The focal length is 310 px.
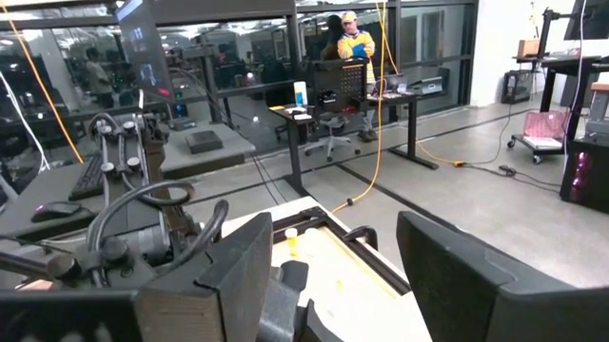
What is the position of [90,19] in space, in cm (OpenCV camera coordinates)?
(-212.2, -146.2, 293.8)

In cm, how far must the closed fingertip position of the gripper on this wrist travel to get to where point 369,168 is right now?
335.2

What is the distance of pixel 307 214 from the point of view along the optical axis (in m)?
0.864

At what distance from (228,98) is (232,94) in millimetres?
69

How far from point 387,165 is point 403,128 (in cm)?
138.0

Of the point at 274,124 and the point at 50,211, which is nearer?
the point at 50,211

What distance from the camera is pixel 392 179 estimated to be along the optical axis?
309.8 centimetres

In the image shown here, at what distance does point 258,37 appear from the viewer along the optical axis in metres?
3.656

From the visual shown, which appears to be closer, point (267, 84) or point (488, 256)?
point (488, 256)

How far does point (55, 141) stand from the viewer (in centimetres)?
300.1

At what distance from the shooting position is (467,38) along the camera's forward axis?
4852 millimetres

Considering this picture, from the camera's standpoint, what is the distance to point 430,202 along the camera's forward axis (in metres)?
2.591

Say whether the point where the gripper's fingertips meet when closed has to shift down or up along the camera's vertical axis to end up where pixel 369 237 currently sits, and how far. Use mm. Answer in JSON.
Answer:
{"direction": "down", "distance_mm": 142}

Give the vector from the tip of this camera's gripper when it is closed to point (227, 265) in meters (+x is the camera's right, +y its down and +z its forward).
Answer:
(-0.028, 0.002, -0.043)

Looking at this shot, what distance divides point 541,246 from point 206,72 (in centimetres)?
225.3

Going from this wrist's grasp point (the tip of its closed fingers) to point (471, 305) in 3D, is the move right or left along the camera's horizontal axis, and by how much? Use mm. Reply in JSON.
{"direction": "right", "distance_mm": 24}

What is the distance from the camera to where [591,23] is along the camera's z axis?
265.8 centimetres

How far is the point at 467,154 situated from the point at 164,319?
3.907m

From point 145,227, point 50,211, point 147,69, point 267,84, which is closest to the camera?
point 145,227

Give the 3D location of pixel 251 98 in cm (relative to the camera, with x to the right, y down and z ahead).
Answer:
(-71.9, -88.6, 375.6)

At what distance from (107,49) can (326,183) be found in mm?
2645

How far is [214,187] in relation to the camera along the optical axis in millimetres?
3217

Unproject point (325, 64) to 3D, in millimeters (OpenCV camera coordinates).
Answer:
(118, -829, 2385)

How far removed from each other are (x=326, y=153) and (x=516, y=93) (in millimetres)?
3614

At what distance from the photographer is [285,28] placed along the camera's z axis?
12.275 ft

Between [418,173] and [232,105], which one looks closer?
[418,173]

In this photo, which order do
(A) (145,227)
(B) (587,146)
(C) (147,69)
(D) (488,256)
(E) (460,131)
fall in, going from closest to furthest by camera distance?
(D) (488,256) → (A) (145,227) → (C) (147,69) → (B) (587,146) → (E) (460,131)
